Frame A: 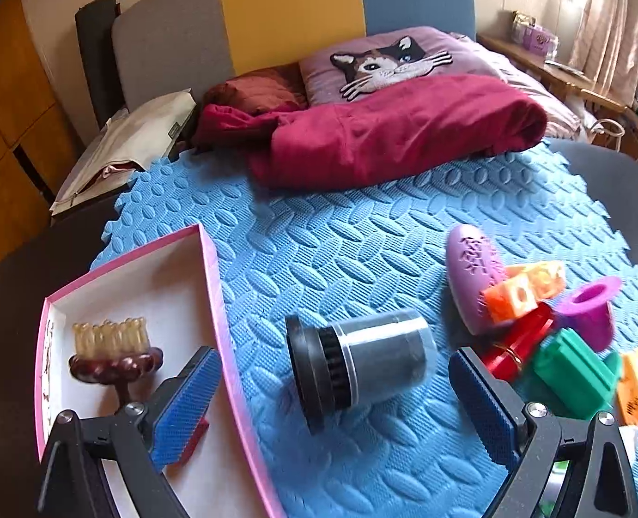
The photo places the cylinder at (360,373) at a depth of 109 millimeters.
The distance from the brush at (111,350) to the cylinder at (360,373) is 130 millimeters.
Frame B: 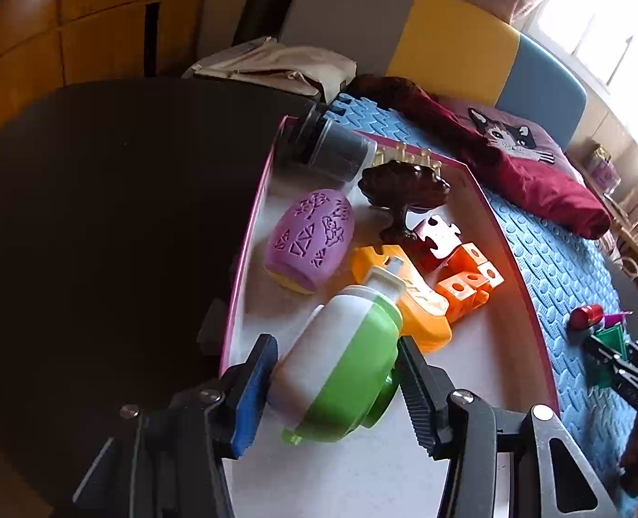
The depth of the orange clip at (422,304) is 139 millimeters.
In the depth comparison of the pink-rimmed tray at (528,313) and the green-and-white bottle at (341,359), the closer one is the green-and-white bottle.
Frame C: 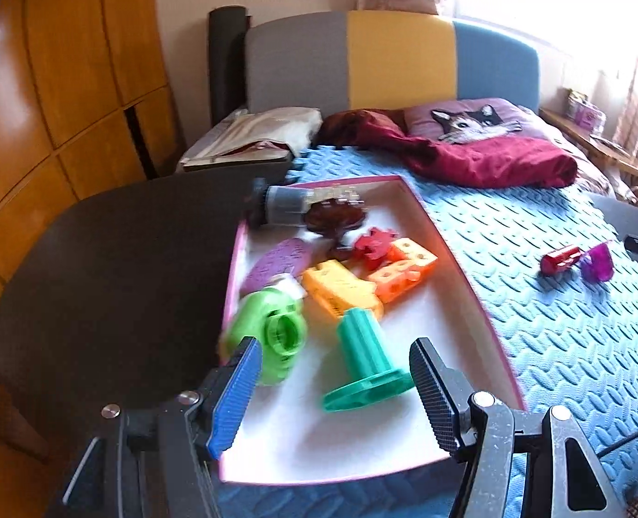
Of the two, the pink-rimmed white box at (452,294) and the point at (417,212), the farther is the point at (417,212).
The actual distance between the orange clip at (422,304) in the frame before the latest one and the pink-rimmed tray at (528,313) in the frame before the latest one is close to 96 millimeters.
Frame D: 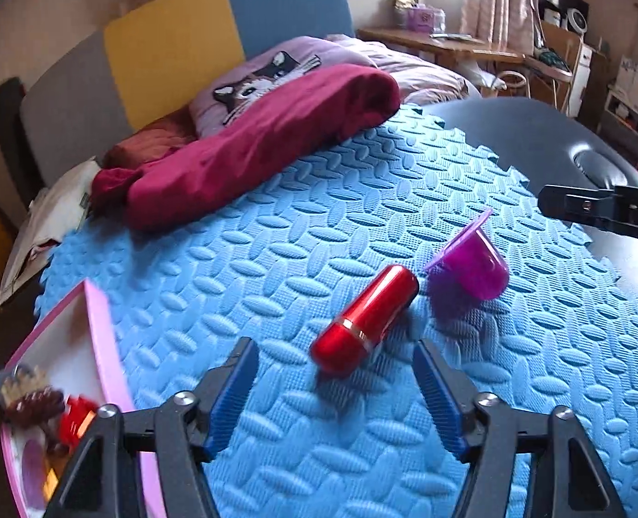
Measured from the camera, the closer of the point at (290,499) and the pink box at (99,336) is the point at (290,499).
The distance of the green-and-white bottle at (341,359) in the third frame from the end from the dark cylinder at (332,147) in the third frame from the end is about 156 millimeters.
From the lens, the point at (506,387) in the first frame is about 72 millimeters away.
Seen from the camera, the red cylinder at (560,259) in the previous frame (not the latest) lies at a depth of 221 millimeters.
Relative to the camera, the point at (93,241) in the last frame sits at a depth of 257 millimeters.
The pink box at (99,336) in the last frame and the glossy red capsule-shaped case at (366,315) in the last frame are 179 millimeters apart.
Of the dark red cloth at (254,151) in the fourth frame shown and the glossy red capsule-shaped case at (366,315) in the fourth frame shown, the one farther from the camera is the dark red cloth.
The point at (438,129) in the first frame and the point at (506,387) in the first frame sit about 218 millimeters from each other.
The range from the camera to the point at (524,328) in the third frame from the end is 157 millimeters.
